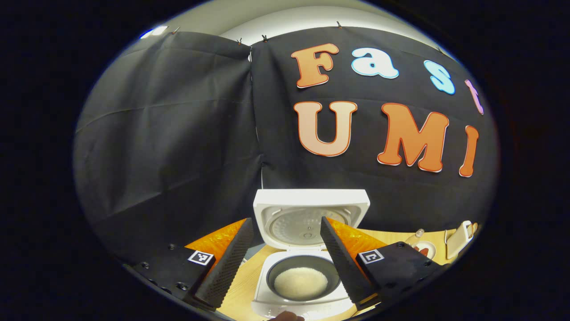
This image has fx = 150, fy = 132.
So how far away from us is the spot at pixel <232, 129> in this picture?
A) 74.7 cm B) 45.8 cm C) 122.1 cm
A
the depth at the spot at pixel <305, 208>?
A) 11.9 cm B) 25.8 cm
B
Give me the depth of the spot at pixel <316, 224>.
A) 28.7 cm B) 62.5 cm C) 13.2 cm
A
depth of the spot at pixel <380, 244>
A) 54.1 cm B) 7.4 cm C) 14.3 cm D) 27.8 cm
B
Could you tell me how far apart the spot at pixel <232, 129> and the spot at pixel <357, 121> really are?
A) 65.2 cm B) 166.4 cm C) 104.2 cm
A
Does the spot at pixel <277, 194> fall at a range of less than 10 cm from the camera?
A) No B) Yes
A
